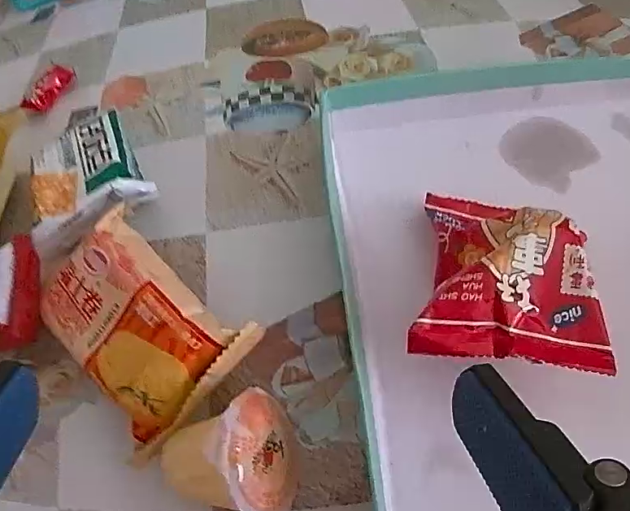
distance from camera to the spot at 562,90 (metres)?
About 0.238 metres from the camera.

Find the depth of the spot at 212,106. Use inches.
The spot at 212,106 sits about 10.5 inches away.

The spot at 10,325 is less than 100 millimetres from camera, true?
no

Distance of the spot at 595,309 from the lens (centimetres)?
Its depth is about 15.1 centimetres.

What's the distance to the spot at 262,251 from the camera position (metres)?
0.221 metres.

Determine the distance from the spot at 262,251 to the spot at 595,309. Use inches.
roughly 5.5 inches

